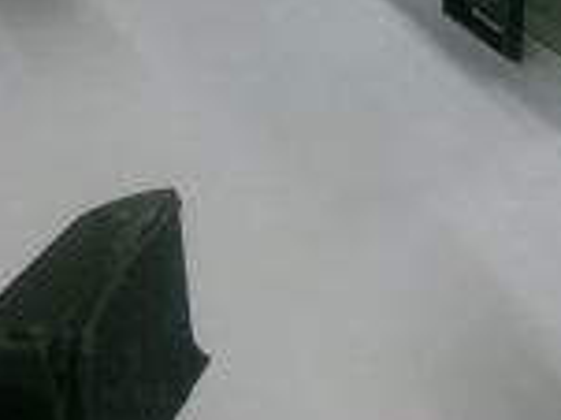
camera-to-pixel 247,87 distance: 223 millimeters
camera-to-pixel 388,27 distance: 220 millimeters
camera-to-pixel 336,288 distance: 173 millimeters
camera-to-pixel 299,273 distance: 179 millimeters
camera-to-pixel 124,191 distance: 213 millimeters
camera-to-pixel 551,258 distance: 160 millimeters
